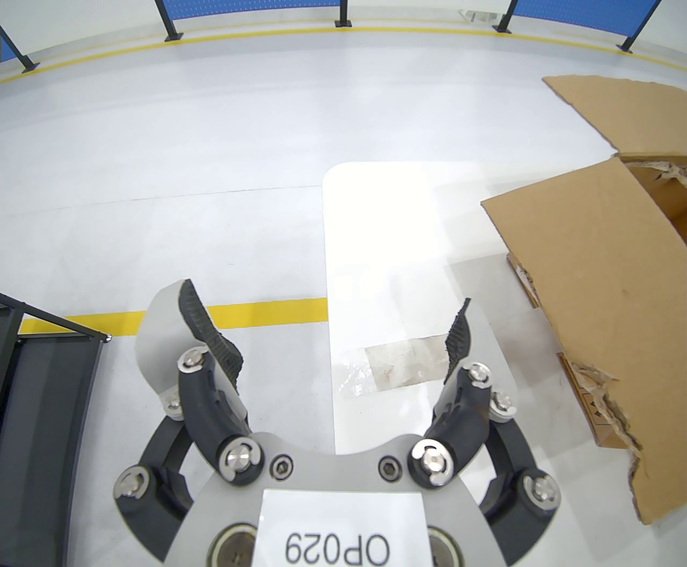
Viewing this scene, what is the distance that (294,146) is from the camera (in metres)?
1.377

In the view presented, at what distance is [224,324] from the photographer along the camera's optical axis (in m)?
0.962

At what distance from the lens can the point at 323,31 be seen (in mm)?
2002

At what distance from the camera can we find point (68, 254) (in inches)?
42.59

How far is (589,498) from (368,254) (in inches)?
13.25

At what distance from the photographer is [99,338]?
900 millimetres

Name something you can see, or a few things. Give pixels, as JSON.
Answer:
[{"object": "box", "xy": [601, 300]}]

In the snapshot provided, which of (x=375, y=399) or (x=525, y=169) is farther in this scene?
(x=525, y=169)

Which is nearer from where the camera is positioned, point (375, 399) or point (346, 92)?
point (375, 399)

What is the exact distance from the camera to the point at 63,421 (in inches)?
30.55

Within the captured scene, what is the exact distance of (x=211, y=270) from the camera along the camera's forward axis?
3.455 ft

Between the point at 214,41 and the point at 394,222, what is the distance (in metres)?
2.696

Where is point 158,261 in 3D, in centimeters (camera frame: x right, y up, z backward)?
(-74.6, 12.8, -107.0)

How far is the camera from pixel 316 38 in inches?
76.51

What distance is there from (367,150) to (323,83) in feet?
2.374

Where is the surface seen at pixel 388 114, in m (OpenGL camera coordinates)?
(0.334, 1.072, -1.518)

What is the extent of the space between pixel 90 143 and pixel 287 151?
1.191m

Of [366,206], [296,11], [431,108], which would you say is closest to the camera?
[366,206]
